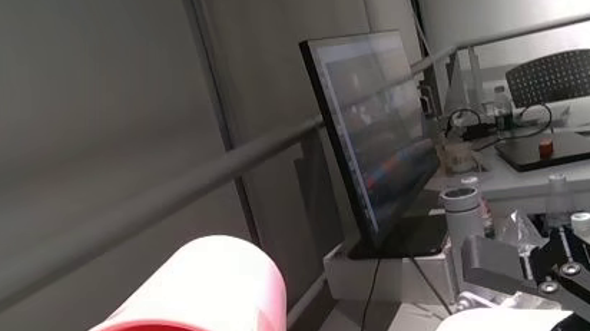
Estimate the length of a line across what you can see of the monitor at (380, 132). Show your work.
Real size ≈ 36.8 cm
Opposite edges: (349, 37), (406, 209)
Apparent size = √((406 - 349)² + (209 - 37)²) = 181 px
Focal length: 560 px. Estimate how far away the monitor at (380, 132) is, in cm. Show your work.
Depth = focal length · real size / apparent size = 560 · 36.8 / 181 = 113.9 cm
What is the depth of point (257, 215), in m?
1.42
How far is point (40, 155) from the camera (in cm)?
87.9
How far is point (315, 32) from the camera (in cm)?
190.5
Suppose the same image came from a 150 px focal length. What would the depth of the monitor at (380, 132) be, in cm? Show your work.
Depth = focal length · real size / apparent size = 150 · 36.8 / 181 = 30.5 cm
